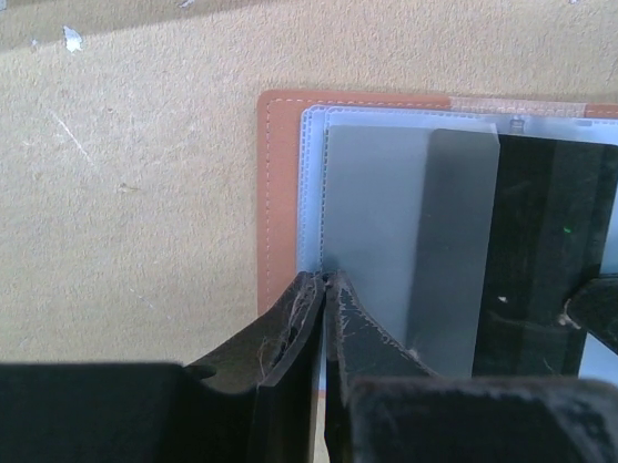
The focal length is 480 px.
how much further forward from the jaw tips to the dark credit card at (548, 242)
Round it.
Roughly 1 cm

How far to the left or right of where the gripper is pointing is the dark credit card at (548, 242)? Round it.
7 cm to the right

